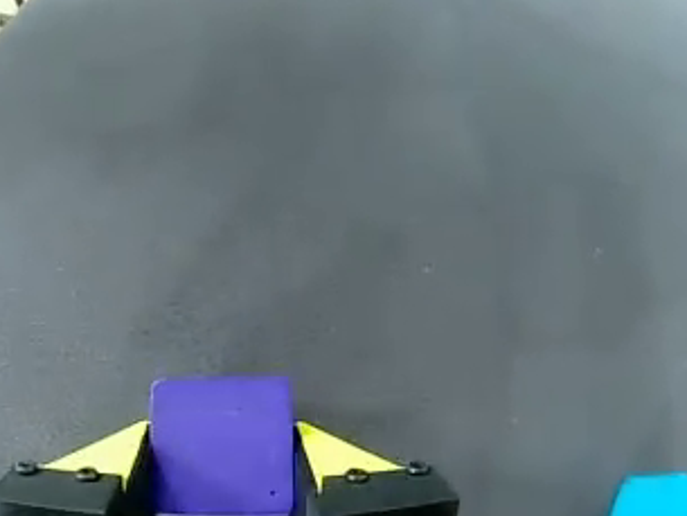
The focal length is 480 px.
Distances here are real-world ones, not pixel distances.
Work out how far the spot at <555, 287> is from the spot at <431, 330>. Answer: 5.2cm
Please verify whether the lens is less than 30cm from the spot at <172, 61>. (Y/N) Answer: Y
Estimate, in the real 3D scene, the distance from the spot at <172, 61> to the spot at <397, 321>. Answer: 14.1cm
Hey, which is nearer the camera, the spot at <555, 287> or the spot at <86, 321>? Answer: the spot at <86, 321>
